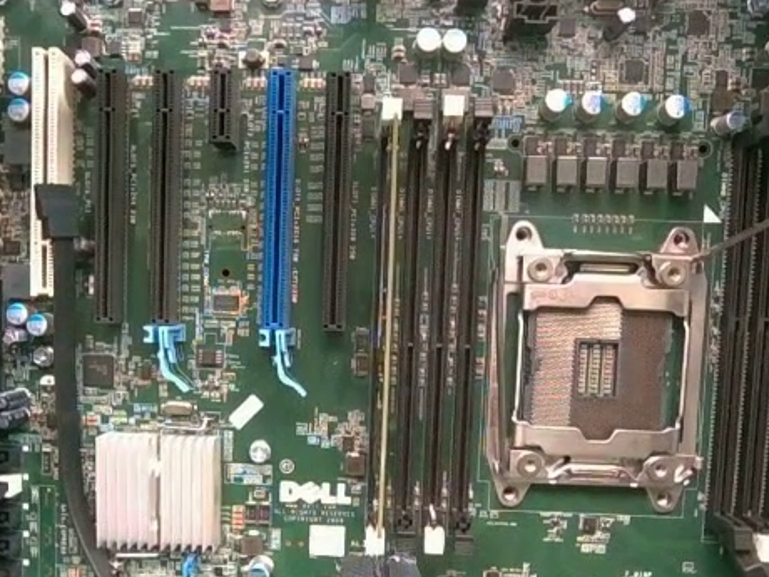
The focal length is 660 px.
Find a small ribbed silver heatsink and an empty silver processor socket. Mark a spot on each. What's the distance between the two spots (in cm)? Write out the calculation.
Small ribbed silver heatsink: at (156, 490), depth ≈ 24.0 cm
Empty silver processor socket: at (600, 367), depth ≈ 23.7 cm
Difference in the image plane ≈ 16.7 cm
Depth difference = 24.0 - 23.7 = 0.3 cm
Total distance = √(difference in the image plane² + depth difference²) = √(16.7² + 0.3²) = 16.7 cm
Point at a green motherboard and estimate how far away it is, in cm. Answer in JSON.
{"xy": [228, 198], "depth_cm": 24.1}
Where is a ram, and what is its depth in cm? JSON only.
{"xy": [381, 331], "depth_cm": 23.9}
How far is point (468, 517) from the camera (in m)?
0.239
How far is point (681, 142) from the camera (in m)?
0.231
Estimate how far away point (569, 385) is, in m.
0.237
